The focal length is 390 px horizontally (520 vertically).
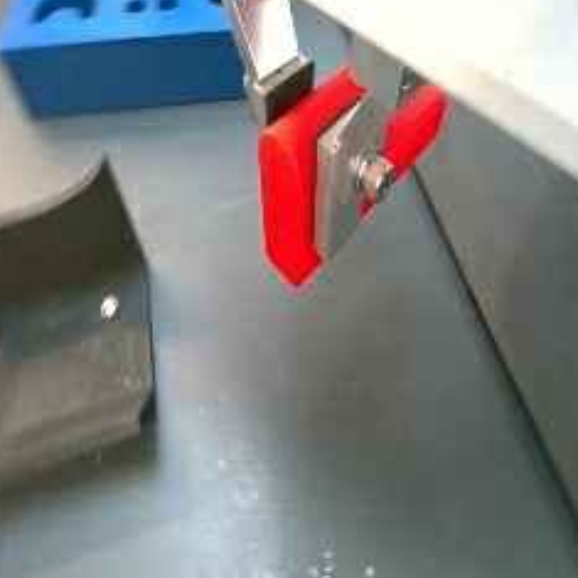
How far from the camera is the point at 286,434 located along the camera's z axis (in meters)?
0.218

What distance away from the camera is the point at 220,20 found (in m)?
0.309

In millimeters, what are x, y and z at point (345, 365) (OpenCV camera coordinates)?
(35, 35, 235)

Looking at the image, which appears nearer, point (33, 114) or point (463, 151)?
point (463, 151)

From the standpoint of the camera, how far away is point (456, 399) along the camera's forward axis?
0.738ft

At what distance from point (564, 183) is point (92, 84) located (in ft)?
1.154

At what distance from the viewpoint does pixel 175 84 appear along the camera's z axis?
32.9 cm

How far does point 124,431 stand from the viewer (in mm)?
183

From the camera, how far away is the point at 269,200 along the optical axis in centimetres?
13.9

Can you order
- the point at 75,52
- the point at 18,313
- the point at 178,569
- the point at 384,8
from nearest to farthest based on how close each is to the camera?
the point at 384,8 < the point at 178,569 < the point at 18,313 < the point at 75,52

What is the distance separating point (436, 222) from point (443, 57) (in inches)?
9.14

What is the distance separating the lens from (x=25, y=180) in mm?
305

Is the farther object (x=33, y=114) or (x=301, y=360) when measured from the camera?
(x=33, y=114)

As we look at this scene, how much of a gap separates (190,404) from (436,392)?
14.5 cm

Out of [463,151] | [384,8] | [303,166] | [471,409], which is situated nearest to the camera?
[384,8]

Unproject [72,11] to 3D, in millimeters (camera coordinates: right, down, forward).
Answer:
(-182, -175, 318)

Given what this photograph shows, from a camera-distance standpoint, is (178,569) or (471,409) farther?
(471,409)

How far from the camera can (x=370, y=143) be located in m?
0.113

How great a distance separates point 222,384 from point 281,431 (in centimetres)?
4.1

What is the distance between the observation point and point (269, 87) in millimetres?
126

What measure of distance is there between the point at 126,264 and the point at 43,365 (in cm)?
6.7

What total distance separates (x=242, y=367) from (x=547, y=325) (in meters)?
0.175

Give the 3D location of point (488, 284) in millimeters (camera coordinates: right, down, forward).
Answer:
(126, -2, 240)
